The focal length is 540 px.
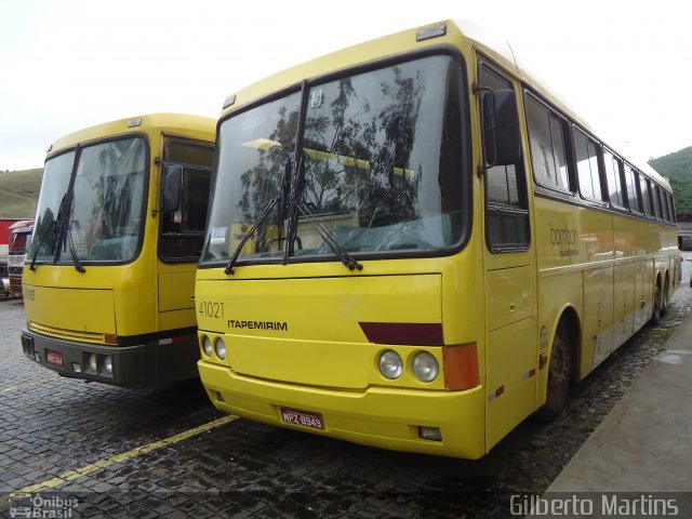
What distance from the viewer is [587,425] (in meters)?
4.97

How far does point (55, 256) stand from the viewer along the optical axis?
561 cm

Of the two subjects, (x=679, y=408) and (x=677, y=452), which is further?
(x=679, y=408)

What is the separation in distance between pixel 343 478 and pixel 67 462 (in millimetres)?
2327

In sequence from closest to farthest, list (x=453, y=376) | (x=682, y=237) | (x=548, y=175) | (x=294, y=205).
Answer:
(x=453, y=376)
(x=294, y=205)
(x=548, y=175)
(x=682, y=237)

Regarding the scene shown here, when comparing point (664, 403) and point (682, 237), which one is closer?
point (664, 403)

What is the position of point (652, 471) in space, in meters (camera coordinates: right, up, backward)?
(2.09, -1.45, -3.65)

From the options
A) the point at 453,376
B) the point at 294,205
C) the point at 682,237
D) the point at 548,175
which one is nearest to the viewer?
the point at 453,376

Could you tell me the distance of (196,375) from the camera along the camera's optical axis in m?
5.61

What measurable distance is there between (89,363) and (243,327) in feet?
6.95

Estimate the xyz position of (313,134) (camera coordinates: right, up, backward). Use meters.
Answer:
(-0.23, 0.89, -3.81)

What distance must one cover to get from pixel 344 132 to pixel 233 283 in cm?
140

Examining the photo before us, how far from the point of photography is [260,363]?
12.6 ft

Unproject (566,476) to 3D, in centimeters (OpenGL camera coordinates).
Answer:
(146, -144, -354)

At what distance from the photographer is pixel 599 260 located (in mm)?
5758

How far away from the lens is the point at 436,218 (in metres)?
3.25

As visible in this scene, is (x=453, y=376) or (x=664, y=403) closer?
(x=453, y=376)

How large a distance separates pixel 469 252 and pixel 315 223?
1.09 meters

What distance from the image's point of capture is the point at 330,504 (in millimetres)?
3574

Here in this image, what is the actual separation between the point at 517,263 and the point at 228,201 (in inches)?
89.9

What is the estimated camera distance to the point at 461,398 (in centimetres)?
308

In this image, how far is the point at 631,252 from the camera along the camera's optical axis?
7480mm

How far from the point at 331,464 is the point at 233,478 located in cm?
76
